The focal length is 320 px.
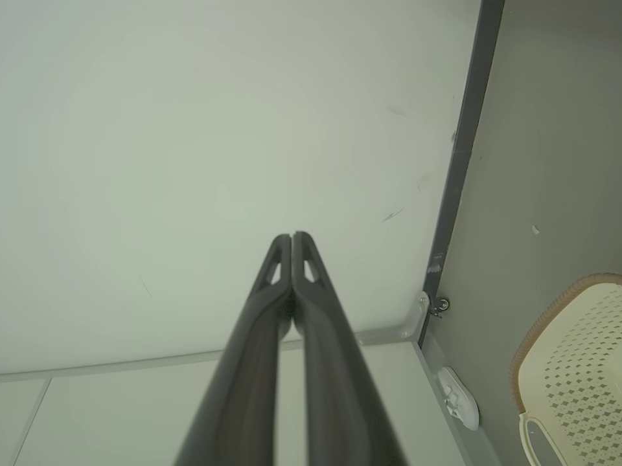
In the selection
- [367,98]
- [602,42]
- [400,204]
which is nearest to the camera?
[602,42]

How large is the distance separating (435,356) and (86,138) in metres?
1.057

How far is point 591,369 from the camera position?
0.471 metres

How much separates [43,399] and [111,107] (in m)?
0.881

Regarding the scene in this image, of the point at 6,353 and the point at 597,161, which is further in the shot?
the point at 6,353

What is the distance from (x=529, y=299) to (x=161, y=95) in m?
0.770

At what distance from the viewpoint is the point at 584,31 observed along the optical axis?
17.70 inches

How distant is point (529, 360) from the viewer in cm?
46.5

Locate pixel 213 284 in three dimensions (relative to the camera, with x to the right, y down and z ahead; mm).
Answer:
(-257, 137, 827)

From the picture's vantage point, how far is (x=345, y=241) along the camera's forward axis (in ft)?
2.703

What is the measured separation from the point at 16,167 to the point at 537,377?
95.5 centimetres

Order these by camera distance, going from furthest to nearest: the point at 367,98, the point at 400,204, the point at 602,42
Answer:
the point at 400,204, the point at 367,98, the point at 602,42

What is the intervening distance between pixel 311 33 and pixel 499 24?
0.338m

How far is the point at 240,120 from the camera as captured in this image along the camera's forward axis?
599mm

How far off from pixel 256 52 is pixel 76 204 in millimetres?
481

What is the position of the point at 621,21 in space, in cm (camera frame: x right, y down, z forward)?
(37.6, -25.7, 40.2)

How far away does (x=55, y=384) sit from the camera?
86.9 cm

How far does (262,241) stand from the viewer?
771 mm

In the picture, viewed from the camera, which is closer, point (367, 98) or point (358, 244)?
point (367, 98)

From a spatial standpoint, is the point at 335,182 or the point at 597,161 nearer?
the point at 597,161

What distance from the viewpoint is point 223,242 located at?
756 millimetres

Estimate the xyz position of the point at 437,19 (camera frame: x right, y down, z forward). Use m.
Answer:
(0.219, -0.370, 0.571)

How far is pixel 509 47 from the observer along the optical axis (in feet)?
1.915
